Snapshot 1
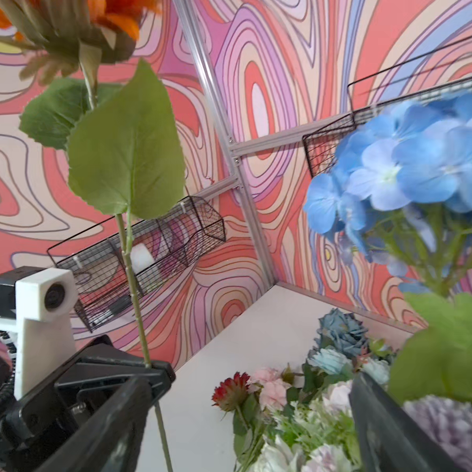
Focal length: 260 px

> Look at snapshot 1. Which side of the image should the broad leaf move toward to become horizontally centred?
right
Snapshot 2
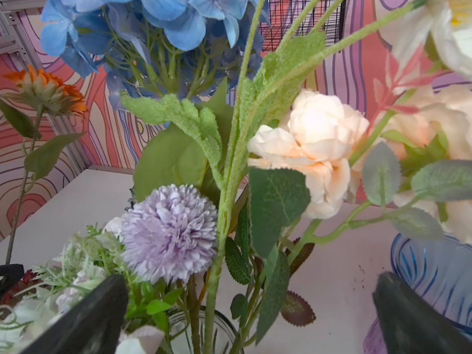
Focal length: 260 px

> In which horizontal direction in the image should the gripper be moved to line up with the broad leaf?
right
